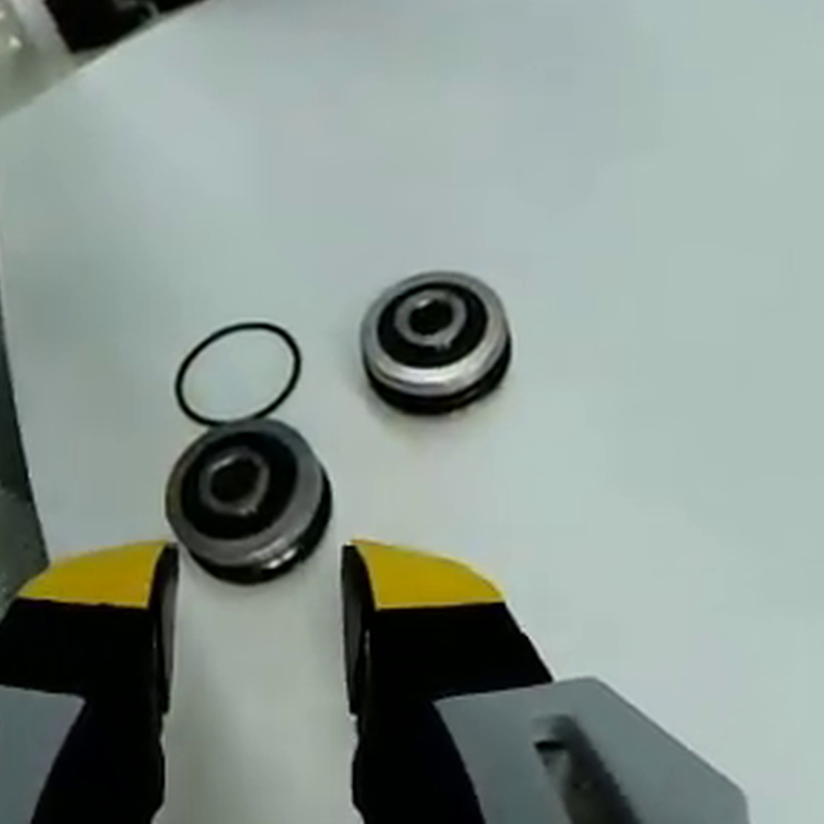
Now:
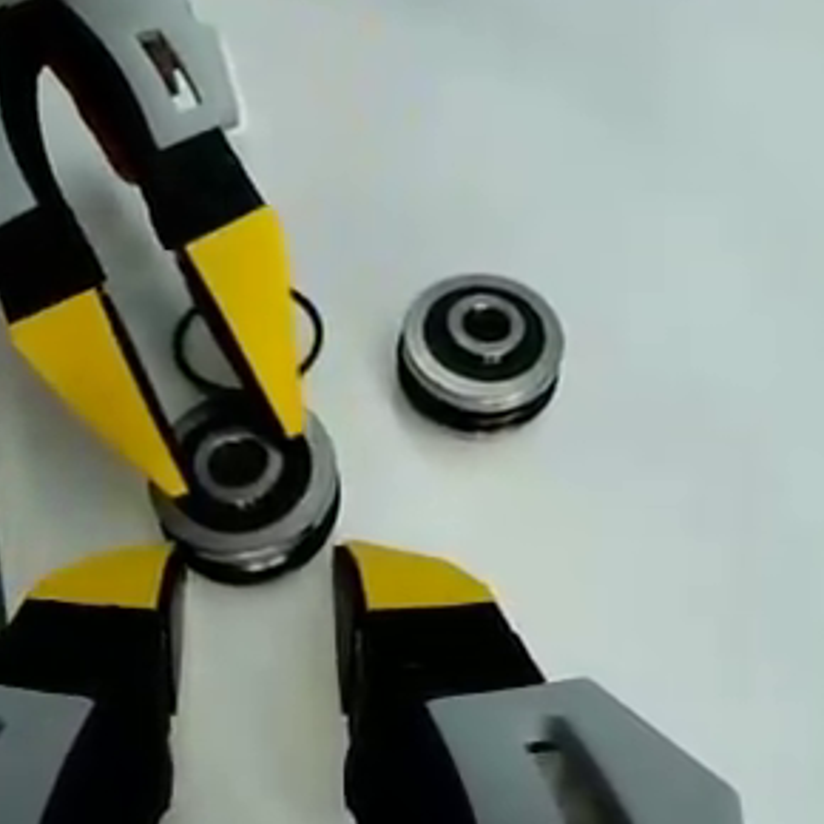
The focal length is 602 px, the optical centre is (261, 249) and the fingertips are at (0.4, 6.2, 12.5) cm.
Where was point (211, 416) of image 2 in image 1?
[210, 444]
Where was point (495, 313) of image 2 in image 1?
[438, 306]
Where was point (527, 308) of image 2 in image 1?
[467, 293]
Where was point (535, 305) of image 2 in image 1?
[475, 289]
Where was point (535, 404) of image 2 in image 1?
[489, 379]
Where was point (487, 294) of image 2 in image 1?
[429, 289]
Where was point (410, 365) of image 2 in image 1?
[372, 366]
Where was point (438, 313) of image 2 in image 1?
[389, 317]
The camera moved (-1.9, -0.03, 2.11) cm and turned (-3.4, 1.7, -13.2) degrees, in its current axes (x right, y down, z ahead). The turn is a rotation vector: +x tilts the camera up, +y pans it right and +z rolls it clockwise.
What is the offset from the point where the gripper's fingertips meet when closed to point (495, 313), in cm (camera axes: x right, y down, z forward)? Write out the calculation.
In image 1: (438, 306)
Lens distortion: too large to triangulate
Estimated depth ≈ 14.3 cm
Right of the camera ≈ 5.9 cm
Down from the camera ≈ 1.6 cm
Offset = (right, down, depth) - fingertips = (5.9, 1.6, 14.3) - (0.4, 6.2, 12.5) = (5.5, -4.6, 1.8) cm
Between the fingers? no
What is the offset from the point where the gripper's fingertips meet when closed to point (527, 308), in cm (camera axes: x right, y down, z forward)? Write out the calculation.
In image 1: (467, 293)
Lens distortion: too large to triangulate
Estimated depth ≈ 14.3 cm
Right of the camera ≈ 6.8 cm
Down from the camera ≈ 1.5 cm
Offset = (right, down, depth) - fingertips = (6.8, 1.5, 14.3) - (0.4, 6.2, 12.5) = (6.4, -4.7, 1.8) cm
Between the fingers? no
